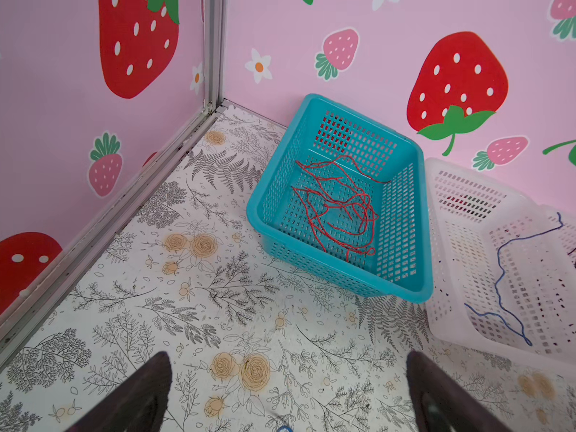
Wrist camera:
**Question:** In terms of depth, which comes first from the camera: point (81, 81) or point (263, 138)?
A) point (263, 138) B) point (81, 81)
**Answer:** B

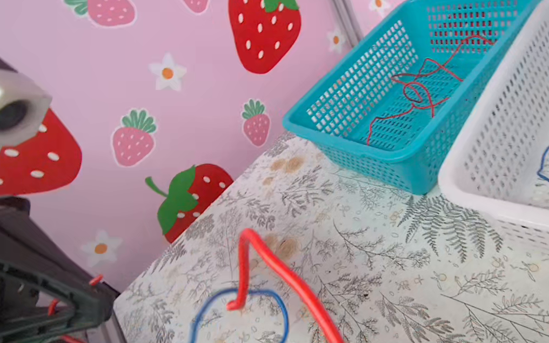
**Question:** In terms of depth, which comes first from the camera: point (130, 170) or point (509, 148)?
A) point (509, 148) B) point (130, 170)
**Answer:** A

